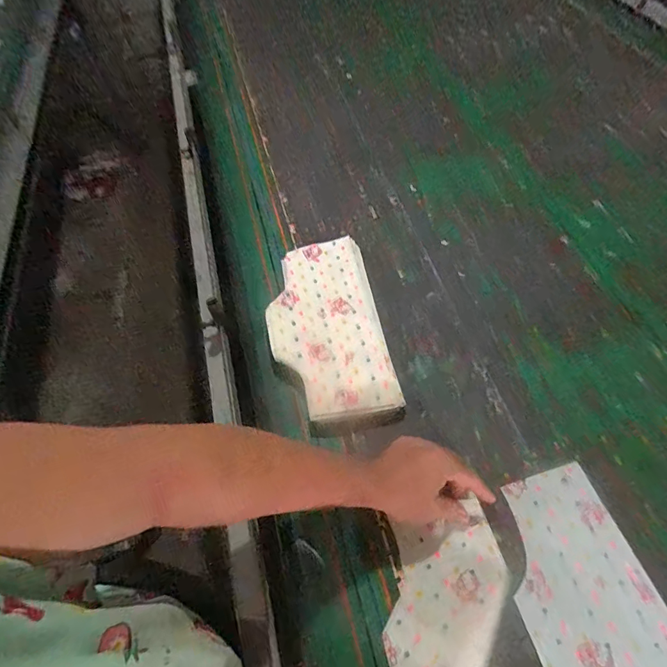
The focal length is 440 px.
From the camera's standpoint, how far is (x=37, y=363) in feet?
3.528

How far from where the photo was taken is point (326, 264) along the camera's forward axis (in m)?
0.745

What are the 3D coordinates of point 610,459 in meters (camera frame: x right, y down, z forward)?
(0.369, 0.168, 0.583)

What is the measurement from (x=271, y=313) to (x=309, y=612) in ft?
1.339

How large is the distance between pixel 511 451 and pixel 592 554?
140 mm

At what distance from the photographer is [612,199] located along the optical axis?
2.788ft

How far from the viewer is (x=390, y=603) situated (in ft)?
1.636

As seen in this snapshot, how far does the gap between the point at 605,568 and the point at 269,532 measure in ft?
1.290

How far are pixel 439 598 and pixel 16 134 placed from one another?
1369 mm

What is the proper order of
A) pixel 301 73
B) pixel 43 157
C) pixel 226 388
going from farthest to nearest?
pixel 43 157 → pixel 301 73 → pixel 226 388

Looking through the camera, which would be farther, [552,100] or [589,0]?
[589,0]

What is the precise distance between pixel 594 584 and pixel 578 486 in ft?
0.357

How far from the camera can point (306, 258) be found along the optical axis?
2.478ft

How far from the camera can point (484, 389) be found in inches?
25.18

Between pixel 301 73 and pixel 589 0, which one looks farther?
pixel 589 0

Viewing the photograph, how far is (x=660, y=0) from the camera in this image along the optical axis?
149.9cm

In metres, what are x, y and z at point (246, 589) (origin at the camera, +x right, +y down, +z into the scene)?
(-0.104, 0.306, 0.523)

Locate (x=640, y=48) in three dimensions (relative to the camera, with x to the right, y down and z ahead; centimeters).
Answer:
(86.1, -79.8, 122.9)

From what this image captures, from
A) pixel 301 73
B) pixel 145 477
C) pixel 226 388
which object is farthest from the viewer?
pixel 301 73

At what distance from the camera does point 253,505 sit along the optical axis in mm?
444

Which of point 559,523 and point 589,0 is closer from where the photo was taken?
point 559,523

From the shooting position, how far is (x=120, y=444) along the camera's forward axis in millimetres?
372

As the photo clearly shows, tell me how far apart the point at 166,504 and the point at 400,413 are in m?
0.329
